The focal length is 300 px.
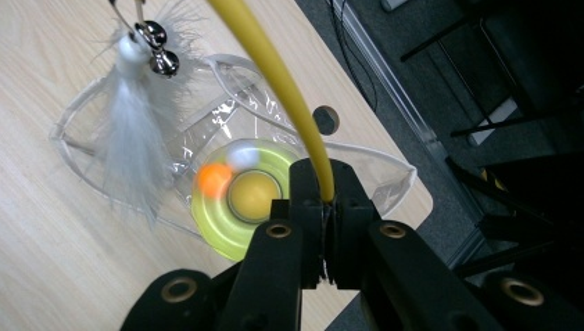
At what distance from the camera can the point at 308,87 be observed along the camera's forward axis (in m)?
0.493

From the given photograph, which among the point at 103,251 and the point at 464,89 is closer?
the point at 103,251

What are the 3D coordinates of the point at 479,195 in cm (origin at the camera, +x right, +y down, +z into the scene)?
(87.9, 14.3, 140.7)

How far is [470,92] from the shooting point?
136.4 centimetres

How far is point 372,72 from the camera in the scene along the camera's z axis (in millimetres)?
1301

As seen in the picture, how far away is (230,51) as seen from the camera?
1.481 ft

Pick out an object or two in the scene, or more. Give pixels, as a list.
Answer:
- white feather (132, 137)
- yellow wire (276, 75)

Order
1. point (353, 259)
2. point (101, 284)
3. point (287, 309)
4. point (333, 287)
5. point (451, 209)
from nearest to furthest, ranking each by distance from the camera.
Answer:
point (287, 309)
point (353, 259)
point (101, 284)
point (333, 287)
point (451, 209)

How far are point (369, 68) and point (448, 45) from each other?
475mm

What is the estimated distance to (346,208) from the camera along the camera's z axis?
3.04 inches

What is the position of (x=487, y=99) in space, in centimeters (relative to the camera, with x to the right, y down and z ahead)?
(97.3, -33.2, 148.8)

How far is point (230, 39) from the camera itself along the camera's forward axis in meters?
0.452

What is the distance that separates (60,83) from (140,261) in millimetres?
249

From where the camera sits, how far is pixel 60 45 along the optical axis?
384 millimetres

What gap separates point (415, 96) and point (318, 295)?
1.156 m

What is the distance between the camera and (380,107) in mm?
1296

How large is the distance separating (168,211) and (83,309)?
14.9 centimetres

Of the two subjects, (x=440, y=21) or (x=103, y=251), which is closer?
(x=103, y=251)
